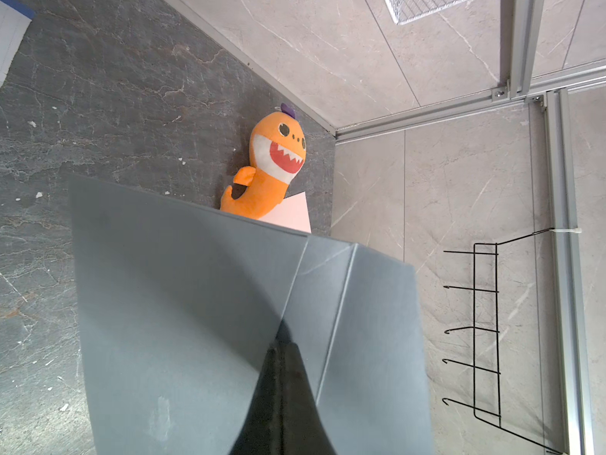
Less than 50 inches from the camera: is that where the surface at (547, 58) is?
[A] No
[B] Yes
[B] Yes
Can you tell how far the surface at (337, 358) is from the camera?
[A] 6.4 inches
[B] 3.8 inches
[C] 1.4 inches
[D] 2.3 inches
[B] 3.8 inches
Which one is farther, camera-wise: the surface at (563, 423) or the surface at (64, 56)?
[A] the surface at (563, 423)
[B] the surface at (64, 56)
[A] the surface at (563, 423)
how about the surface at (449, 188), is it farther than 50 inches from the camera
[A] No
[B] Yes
[A] No
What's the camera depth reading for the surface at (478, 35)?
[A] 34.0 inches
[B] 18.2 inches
[B] 18.2 inches
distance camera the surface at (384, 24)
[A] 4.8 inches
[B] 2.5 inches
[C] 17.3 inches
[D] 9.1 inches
[C] 17.3 inches
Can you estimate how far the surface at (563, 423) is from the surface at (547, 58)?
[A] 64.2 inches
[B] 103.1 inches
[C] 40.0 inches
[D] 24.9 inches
[D] 24.9 inches
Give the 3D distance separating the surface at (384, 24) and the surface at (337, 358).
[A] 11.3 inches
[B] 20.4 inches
[B] 20.4 inches
